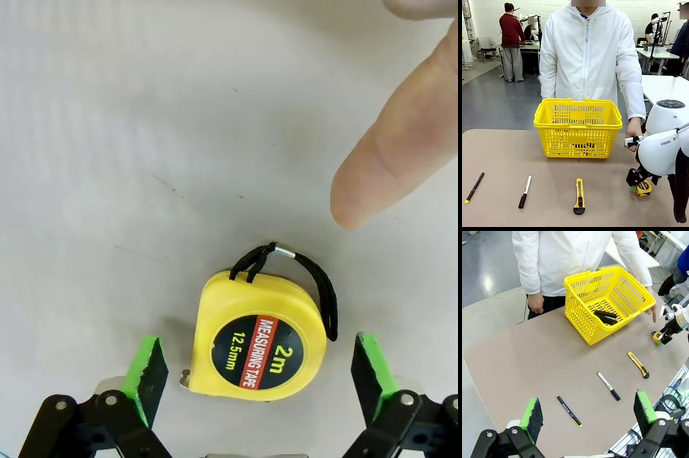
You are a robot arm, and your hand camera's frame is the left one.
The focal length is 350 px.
Prompt: What's the camera's distance to the round yellow-and-black tape measure located at (258, 333)?
(a) 0.14m (b) 0.24m
Response: (a)

Prompt: What's the straight distance from the spot at pixel (437, 442) over to the round yellow-and-black tape measure located at (258, 333)?
(a) 0.08m (b) 0.16m
Response: (a)

Prompt: Which is closer to the camera if you compare the spot at pixel (11, 309) and the spot at pixel (357, 378)?
(a) the spot at pixel (11, 309) (b) the spot at pixel (357, 378)
Response: (b)

